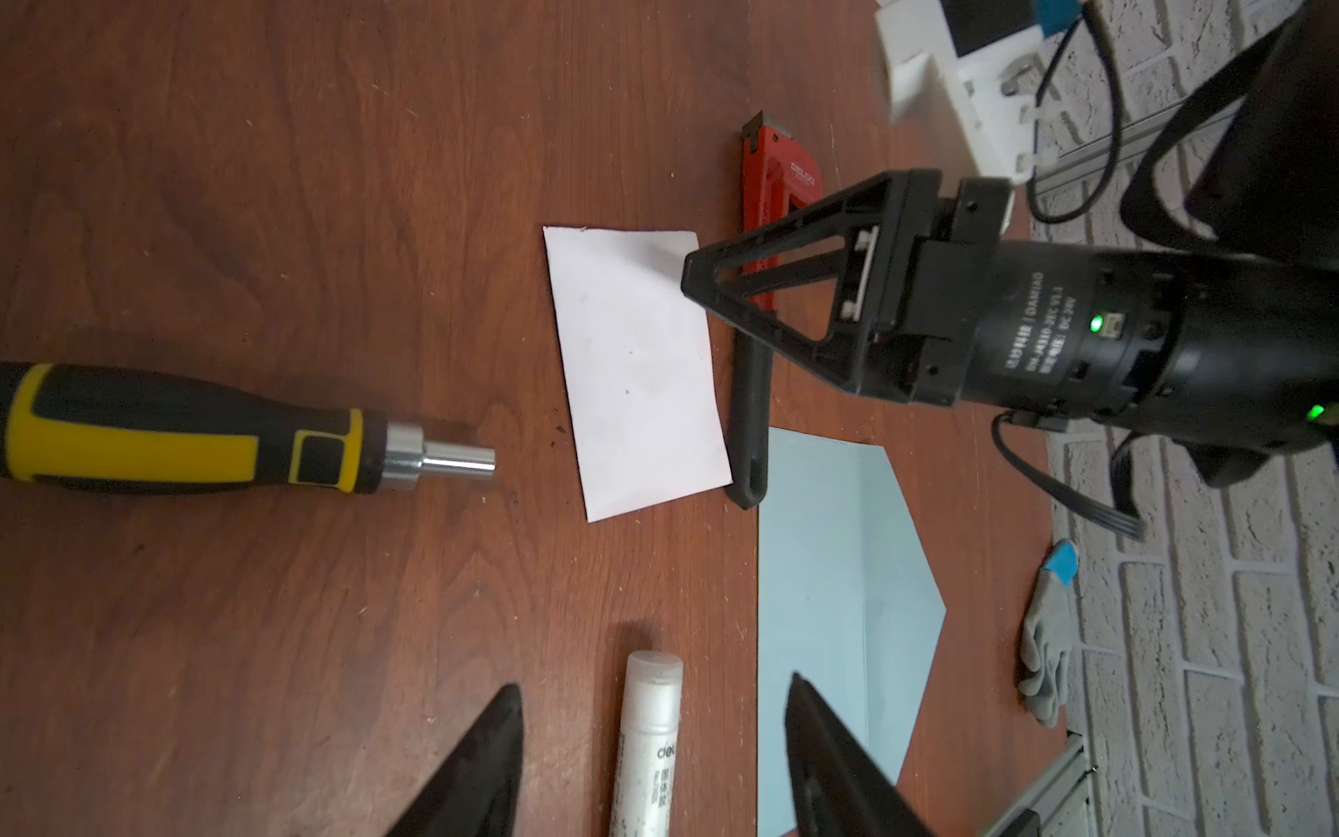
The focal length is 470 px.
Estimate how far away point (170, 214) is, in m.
0.139
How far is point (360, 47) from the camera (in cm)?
17.3
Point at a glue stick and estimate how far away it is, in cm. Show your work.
Position in the image: (653, 684)
Endpoints: (619, 742), (676, 748)
Apparent size = sqrt((676 - 619)^2 + (748 - 742)^2) = 57 px
Physical size: about 2.4 cm
Distance from the camera = focal length * physical size / apparent size = 470 * 2.4 / 57 = 19.8 cm
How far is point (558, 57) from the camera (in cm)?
22.4
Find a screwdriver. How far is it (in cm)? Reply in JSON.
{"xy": [104, 428], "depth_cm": 10.9}
